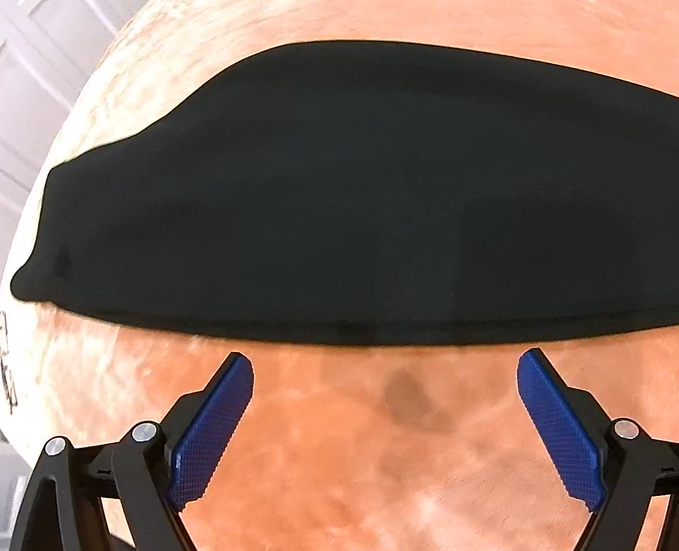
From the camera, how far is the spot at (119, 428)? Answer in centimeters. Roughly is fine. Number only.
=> 21
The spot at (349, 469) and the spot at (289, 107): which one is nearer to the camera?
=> spot at (349, 469)
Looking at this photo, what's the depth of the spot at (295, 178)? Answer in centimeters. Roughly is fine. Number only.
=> 22
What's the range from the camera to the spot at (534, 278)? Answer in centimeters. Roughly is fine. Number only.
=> 16
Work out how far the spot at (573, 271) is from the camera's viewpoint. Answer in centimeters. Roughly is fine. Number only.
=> 16
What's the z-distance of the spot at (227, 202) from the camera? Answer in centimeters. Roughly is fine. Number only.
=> 23
